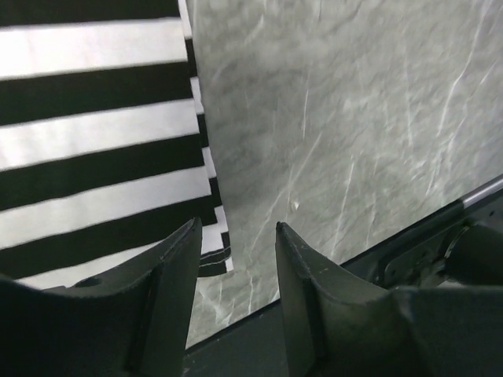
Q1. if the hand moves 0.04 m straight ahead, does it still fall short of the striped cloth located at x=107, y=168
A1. No

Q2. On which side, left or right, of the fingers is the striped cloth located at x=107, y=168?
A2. Left

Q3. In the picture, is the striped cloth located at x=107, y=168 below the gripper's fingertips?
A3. No

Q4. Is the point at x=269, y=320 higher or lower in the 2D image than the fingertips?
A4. Lower

